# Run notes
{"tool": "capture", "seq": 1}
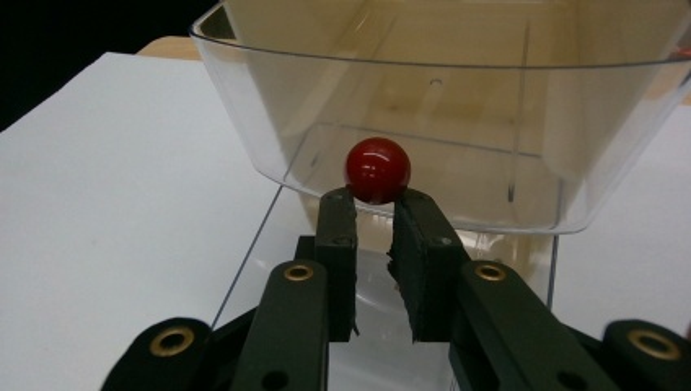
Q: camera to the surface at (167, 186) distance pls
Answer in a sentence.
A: Relative to the camera, the surface at (167, 186) sits at a depth of 30.2 centimeters.
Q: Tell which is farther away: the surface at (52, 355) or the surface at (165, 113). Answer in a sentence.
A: Depth comparison of the surface at (52, 355) and the surface at (165, 113): the farther is the surface at (165, 113).
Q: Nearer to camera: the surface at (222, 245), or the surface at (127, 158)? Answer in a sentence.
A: Between the surface at (222, 245) and the surface at (127, 158), the one more in the foreground is the surface at (222, 245).
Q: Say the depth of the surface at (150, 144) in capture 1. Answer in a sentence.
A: Judging by eye, the surface at (150, 144) in capture 1 is 34.4 centimeters from the camera.
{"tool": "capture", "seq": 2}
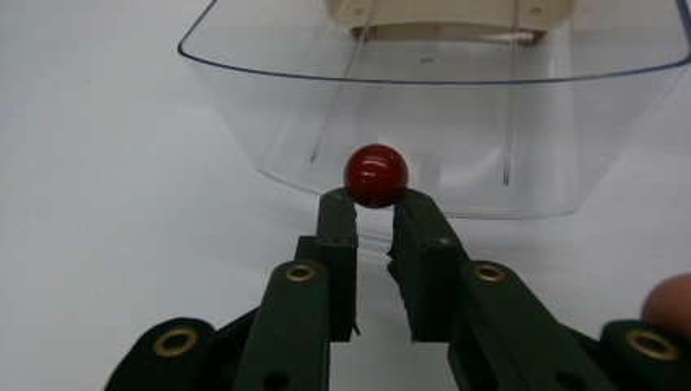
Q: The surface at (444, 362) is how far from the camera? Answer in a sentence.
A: From where the picture was taken, the surface at (444, 362) is about 11.3 centimeters away.
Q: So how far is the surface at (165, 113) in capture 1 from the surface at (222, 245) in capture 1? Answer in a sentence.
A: The surface at (165, 113) in capture 1 and the surface at (222, 245) in capture 1 are 20.0 centimeters apart.
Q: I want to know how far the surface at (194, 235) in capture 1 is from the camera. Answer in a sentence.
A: From where the picture was taken, the surface at (194, 235) in capture 1 is about 26.4 centimeters away.
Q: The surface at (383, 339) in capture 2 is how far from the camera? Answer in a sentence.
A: Along the camera's viewing axis, the surface at (383, 339) in capture 2 is 12.1 centimeters out.
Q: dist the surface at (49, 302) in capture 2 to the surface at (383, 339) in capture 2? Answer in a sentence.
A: The segment joining the surface at (49, 302) in capture 2 and the surface at (383, 339) in capture 2 has a length of 14.9 centimeters.
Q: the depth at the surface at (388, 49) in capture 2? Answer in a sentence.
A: The surface at (388, 49) in capture 2 sits 20.8 centimeters from the camera.
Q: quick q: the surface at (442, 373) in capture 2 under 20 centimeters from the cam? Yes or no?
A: Yes
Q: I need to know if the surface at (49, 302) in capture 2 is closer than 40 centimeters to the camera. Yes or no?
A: Yes
